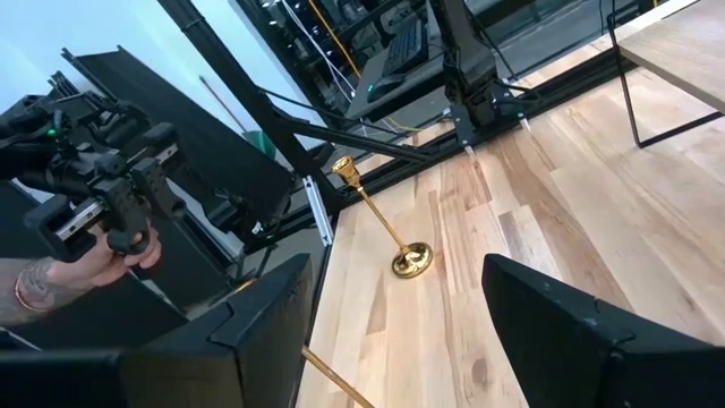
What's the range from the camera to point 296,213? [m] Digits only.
0.89

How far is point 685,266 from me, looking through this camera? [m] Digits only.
0.33

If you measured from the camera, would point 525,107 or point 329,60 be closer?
point 525,107

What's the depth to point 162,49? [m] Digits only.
2.97

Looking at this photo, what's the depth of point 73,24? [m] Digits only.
2.64

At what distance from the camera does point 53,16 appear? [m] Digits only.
2.58

